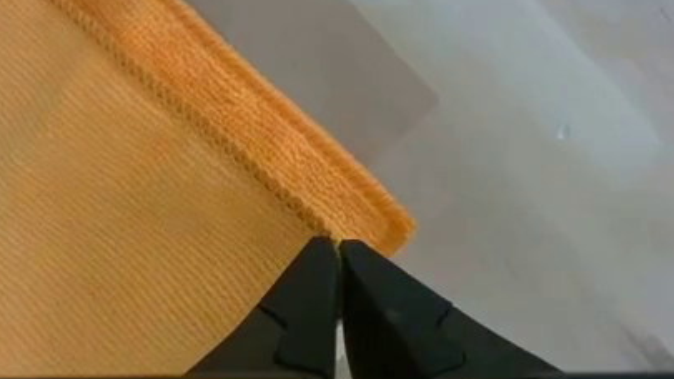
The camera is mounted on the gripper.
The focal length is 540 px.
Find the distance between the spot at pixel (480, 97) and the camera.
Around 6.7 inches.
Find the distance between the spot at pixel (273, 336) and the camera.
Around 2.6 inches.
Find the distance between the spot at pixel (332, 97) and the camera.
Around 6.5 inches.
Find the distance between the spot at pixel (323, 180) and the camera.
Around 6.3 inches.
